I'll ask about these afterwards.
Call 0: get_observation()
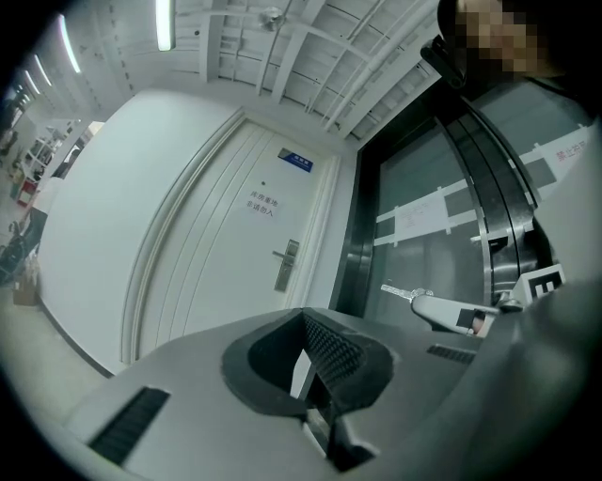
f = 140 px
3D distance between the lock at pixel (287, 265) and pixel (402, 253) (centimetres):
68.9
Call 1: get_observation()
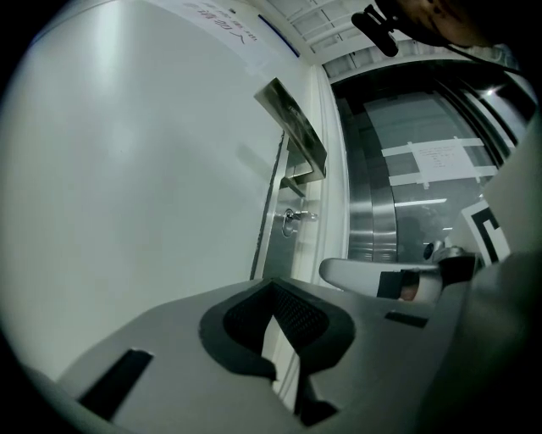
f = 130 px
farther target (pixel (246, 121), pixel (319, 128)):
pixel (319, 128)
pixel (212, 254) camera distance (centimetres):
10.5
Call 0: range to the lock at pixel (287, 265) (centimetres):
89.0
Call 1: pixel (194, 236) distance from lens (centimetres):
9.4
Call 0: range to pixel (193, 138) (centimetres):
76.1
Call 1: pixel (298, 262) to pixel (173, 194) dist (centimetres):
17.5
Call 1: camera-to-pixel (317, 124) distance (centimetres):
28.8
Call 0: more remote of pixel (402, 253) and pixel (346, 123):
pixel (346, 123)
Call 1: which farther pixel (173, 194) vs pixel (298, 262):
pixel (298, 262)
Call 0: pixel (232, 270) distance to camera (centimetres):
77.7
